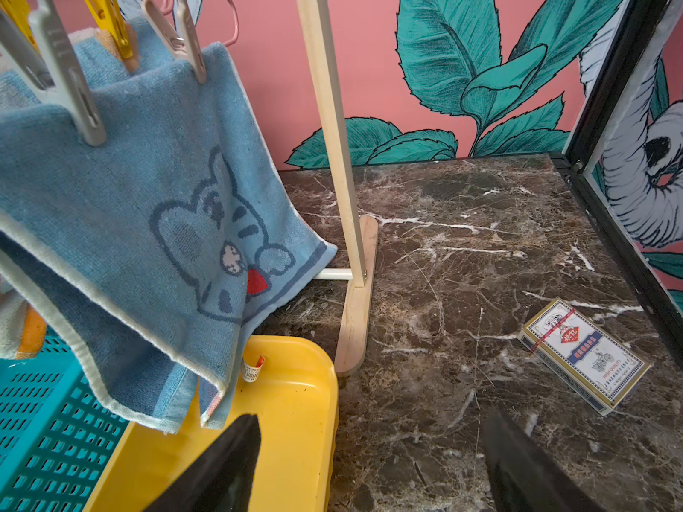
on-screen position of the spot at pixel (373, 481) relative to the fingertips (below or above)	below
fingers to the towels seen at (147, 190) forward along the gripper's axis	0.129 metres
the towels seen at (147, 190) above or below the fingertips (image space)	above
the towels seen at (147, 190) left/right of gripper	left
